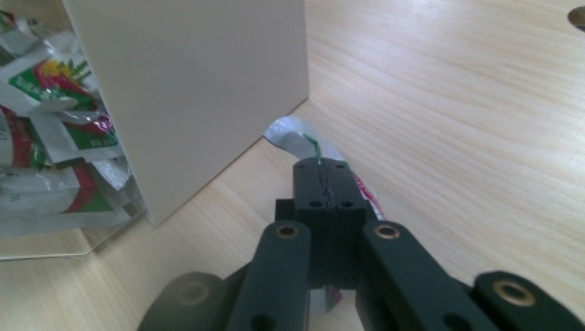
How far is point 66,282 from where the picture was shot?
0.478 ft

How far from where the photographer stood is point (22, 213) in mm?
128

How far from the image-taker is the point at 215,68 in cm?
13.5

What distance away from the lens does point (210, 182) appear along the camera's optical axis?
172mm

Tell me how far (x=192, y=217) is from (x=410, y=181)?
118 mm

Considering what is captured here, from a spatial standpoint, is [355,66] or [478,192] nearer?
[478,192]

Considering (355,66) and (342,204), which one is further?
(355,66)

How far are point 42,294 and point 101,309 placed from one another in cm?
3.4

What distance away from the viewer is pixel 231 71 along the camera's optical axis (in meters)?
0.142

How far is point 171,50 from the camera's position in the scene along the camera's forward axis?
11.4 centimetres

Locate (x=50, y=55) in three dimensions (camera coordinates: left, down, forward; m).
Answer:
(0.110, -0.050, 0.135)

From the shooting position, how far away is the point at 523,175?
0.155 meters

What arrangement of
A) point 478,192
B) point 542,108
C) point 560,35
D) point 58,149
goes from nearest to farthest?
point 58,149 → point 478,192 → point 542,108 → point 560,35

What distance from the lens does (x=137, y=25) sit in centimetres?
10.0

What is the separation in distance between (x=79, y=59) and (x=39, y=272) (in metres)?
0.108

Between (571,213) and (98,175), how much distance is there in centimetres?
22.8

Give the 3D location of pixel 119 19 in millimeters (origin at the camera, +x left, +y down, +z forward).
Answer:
(55, -47, 95)

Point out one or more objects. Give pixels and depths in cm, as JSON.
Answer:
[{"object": "silvery sachet", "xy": [293, 135], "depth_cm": 14.6}, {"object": "white wall", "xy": [186, 88], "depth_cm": 12.8}]
